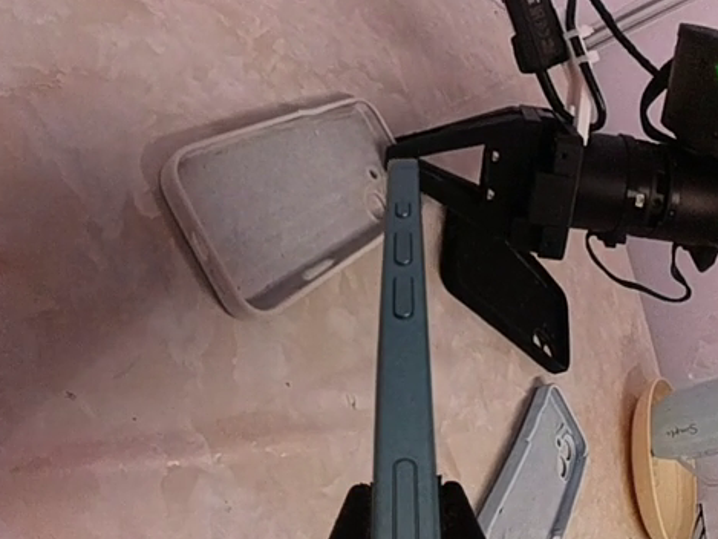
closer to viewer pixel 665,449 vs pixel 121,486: Pixel 121,486.
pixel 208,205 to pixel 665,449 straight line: 50.6 cm.
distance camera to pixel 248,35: 26.0 cm.
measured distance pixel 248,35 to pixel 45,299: 17.3 cm.
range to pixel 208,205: 21.6 cm.
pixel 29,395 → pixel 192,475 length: 6.2 cm.
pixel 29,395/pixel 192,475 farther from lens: Pixel 192,475.
